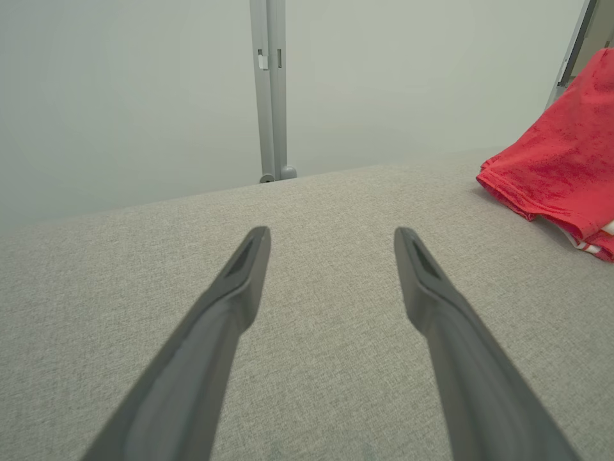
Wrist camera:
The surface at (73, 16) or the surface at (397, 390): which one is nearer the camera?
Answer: The surface at (397, 390) is closer.
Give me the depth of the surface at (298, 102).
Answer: Its depth is about 0.707 m.
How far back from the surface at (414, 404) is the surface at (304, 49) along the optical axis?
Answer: 0.466 m farther.
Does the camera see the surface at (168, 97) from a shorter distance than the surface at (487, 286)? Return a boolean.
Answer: false
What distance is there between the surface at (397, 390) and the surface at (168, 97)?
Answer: Looks like 0.617 m.
